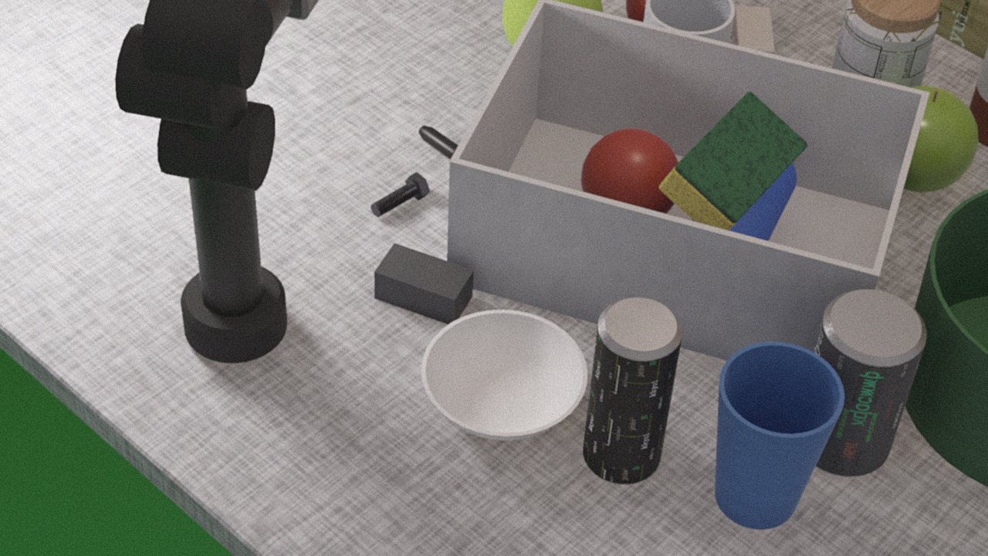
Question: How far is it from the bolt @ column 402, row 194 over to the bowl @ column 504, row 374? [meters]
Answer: 0.19 m

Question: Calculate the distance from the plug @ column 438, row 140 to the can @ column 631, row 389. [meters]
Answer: 0.36 m

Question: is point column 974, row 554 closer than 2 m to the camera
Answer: Yes

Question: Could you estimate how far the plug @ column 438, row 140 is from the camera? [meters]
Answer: 1.39 m

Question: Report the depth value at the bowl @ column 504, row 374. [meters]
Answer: 1.23 m

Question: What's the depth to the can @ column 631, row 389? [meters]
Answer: 1.10 m

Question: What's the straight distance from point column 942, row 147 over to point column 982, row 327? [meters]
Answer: 0.14 m

